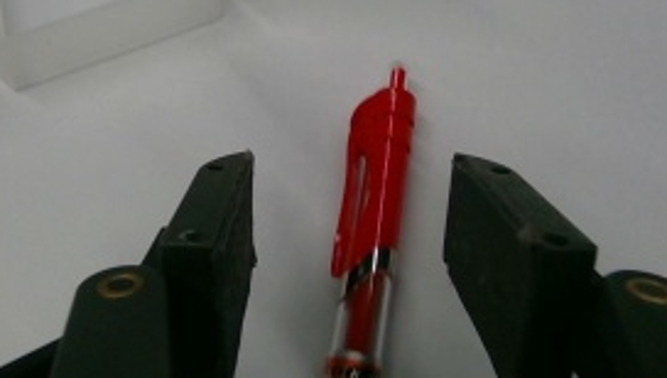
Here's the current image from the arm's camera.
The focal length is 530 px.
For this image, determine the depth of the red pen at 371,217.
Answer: 12.5 centimetres
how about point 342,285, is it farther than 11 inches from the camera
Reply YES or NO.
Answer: NO
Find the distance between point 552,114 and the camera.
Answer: 14.5 centimetres
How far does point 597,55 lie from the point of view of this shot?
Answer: 15.3 centimetres
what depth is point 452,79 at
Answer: 15.1 centimetres
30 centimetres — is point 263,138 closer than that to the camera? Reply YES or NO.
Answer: YES
